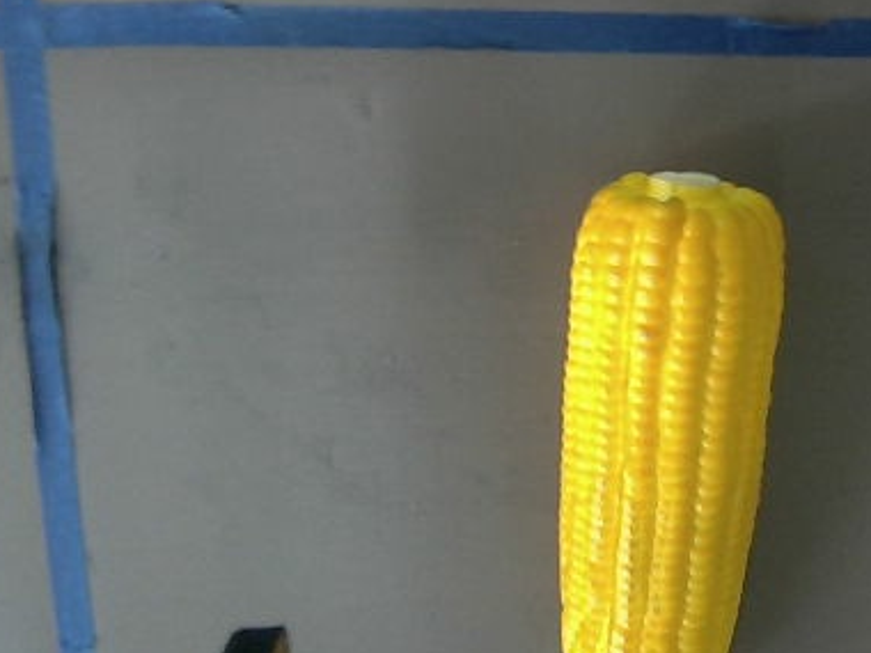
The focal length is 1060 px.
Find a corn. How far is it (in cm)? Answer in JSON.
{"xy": [679, 253], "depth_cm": 24.1}
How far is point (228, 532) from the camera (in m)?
0.30
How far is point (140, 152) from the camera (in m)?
0.27
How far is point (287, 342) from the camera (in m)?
0.29
